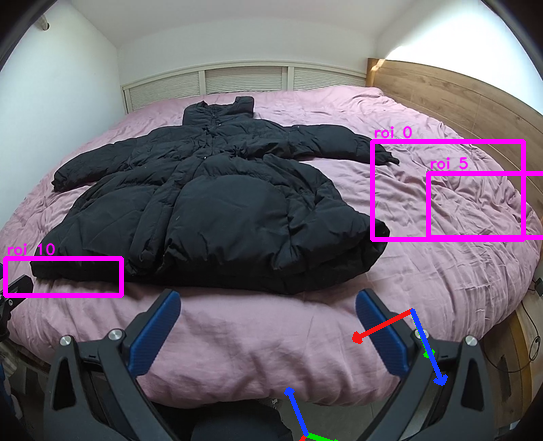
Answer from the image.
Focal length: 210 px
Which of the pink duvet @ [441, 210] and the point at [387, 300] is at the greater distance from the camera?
the pink duvet @ [441, 210]
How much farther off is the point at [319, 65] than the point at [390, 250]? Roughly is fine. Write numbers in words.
nine hundred seventy-eight millimetres
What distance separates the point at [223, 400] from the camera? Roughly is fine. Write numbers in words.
one hundred fifty-nine millimetres
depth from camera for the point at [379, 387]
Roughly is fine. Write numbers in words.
one hundred fifty-eight millimetres
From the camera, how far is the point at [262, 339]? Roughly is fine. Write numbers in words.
one hundred seventy-nine millimetres
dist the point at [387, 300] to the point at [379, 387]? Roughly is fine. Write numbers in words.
one hundred sixteen millimetres
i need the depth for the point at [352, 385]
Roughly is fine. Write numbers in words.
one hundred sixty-one millimetres
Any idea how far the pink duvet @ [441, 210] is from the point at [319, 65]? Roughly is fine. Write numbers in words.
one thousand five hundred eighty-three millimetres
